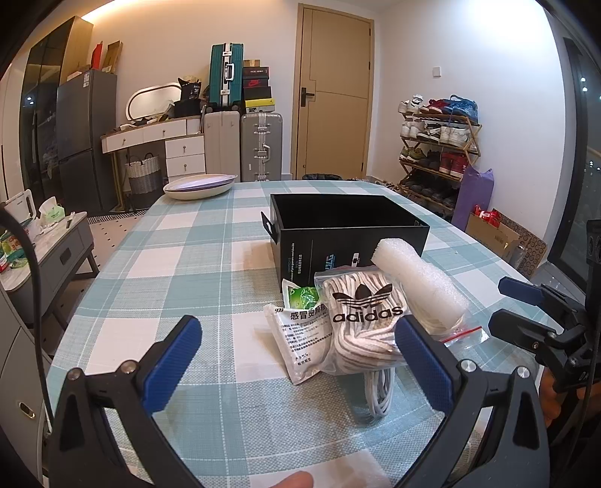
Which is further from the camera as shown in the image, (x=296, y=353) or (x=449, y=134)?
(x=449, y=134)

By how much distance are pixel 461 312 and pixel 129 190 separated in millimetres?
2360

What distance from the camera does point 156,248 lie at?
1.007 ft

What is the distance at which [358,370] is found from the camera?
0.121 metres

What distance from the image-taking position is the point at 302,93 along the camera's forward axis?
2.024m

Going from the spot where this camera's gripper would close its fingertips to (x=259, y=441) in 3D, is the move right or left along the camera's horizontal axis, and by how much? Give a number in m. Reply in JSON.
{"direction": "left", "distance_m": 0.025}

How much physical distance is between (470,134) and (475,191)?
399 mm

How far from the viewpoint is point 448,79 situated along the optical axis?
117.3cm

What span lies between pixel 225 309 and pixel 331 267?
0.118 m

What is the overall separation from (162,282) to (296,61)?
2.543 metres

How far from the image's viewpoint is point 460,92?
3.687ft

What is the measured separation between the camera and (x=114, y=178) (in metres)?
1.607

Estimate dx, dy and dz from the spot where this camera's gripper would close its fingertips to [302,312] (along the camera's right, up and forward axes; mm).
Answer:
(3, -17, 53)

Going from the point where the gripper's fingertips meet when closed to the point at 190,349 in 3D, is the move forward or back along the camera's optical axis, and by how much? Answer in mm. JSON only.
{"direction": "back", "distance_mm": 37}

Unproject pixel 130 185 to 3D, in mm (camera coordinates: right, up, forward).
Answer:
(-1531, 581, 1627)

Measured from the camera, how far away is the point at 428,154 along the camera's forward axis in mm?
1514

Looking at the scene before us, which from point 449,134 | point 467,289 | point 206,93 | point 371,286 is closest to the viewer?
point 371,286

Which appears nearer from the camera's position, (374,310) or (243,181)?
(374,310)

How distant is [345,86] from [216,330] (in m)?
2.730

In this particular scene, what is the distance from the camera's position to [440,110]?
1.150 metres

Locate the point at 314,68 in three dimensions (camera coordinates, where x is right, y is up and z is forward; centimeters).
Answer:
(16.8, 191.7, 189.3)

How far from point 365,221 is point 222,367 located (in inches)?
11.26

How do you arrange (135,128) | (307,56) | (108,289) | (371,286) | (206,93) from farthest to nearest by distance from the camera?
(307,56) → (206,93) → (135,128) → (108,289) → (371,286)

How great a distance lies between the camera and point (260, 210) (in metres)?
0.459

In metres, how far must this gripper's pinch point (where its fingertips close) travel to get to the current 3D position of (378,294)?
0.062

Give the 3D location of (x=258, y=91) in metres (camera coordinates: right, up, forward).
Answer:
(-0.353, 1.364, 1.636)

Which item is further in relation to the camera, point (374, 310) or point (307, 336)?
point (307, 336)
